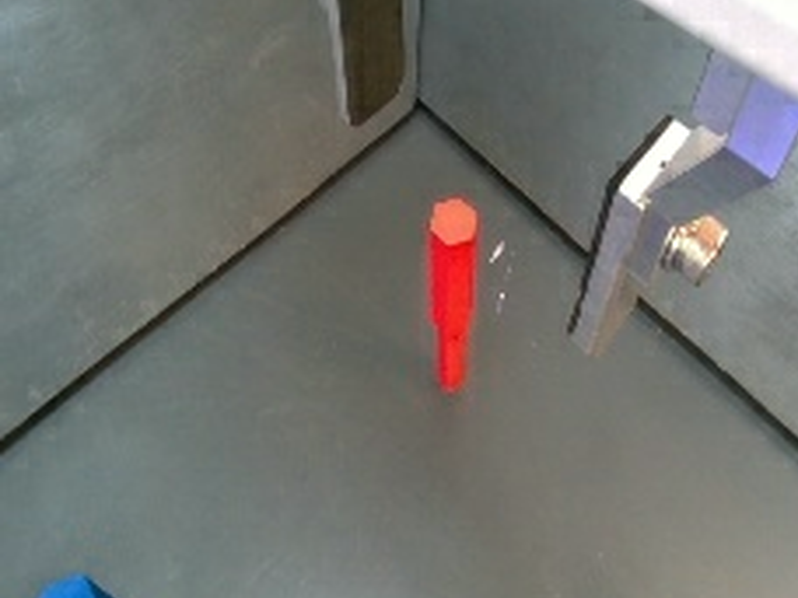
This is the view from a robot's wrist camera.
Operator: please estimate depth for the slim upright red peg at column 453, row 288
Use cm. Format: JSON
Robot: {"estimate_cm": 26.0}
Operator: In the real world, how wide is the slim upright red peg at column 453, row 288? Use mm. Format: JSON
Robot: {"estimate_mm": 22}
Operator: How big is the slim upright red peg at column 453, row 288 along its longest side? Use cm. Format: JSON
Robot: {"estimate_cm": 10.1}
